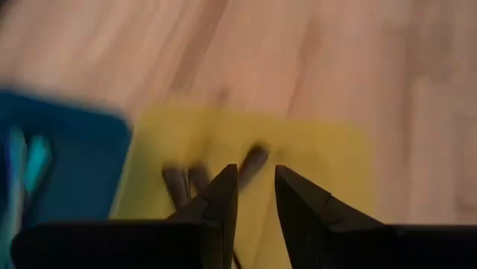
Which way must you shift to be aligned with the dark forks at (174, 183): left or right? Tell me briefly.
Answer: Should be left.
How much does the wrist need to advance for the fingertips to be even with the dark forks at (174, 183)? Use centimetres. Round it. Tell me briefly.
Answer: About 11 cm, forward only.
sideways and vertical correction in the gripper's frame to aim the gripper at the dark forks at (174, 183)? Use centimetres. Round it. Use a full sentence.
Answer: It's 7 cm left and 7 cm down in the gripper's frame.
